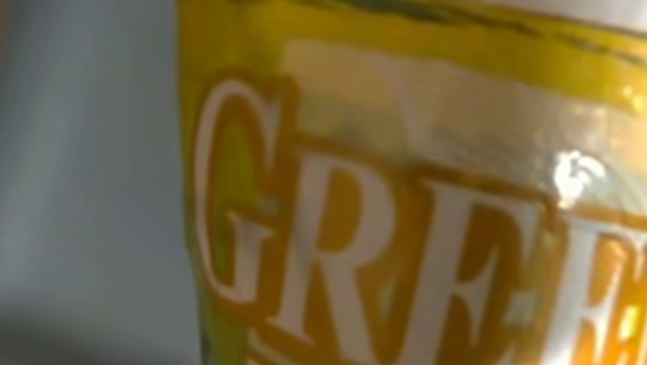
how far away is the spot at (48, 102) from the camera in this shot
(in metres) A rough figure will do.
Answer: The camera is 0.18m from the spot at (48, 102).
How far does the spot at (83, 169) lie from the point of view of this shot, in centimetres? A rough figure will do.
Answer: Depth: 19cm.
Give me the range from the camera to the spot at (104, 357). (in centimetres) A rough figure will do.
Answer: The camera is 19cm from the spot at (104, 357).
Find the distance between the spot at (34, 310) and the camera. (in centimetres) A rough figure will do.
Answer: It's roughly 19cm from the lens.
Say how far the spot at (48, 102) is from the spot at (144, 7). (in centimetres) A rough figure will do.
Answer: Estimated: 4cm.
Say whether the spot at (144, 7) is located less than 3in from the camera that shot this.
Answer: No.
